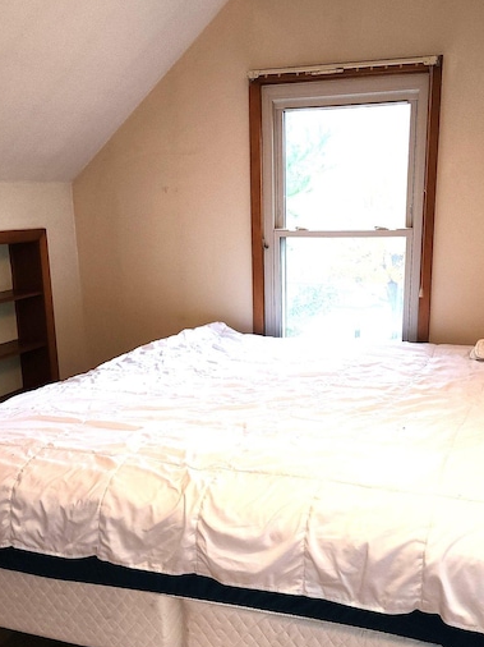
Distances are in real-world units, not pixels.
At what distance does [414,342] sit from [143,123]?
185cm

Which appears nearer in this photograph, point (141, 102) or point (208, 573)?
point (208, 573)

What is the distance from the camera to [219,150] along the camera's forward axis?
3821 mm

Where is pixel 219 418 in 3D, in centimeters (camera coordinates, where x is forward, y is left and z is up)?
(227, 7, -31)

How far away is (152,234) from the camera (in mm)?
4014

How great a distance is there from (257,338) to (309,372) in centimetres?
72

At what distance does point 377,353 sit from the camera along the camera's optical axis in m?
3.25

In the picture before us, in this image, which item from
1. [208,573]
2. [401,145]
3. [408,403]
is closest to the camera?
[208,573]

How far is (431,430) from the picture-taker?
82.6 inches

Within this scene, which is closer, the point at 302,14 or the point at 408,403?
the point at 408,403

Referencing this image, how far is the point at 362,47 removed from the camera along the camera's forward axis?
3499 millimetres

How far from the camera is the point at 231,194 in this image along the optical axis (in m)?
3.83

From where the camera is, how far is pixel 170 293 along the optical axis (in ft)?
13.2

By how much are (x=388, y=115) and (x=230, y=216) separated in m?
0.94

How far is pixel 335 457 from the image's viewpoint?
6.13ft

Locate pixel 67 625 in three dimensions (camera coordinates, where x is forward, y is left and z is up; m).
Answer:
(1.90, 0.48, -0.83)

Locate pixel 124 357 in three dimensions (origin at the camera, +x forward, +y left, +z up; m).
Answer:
(3.12, 0.51, -0.15)

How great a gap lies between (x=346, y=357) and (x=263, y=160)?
1.18 meters

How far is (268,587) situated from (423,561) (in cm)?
38

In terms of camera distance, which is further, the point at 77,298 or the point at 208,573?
the point at 77,298

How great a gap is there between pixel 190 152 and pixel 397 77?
1120 millimetres

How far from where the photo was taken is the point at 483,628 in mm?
1439

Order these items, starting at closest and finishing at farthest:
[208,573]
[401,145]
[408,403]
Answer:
[208,573] → [408,403] → [401,145]
